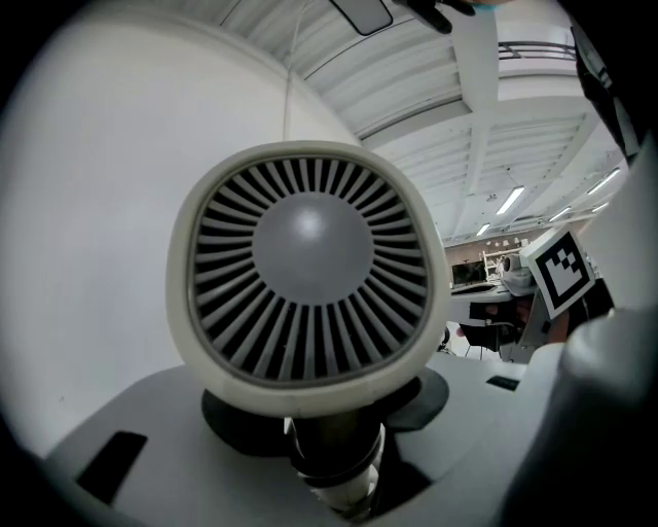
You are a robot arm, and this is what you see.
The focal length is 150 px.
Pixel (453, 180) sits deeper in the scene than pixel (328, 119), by 0.93m.
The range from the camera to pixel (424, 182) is 1.87m.
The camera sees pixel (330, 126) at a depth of 0.80m.
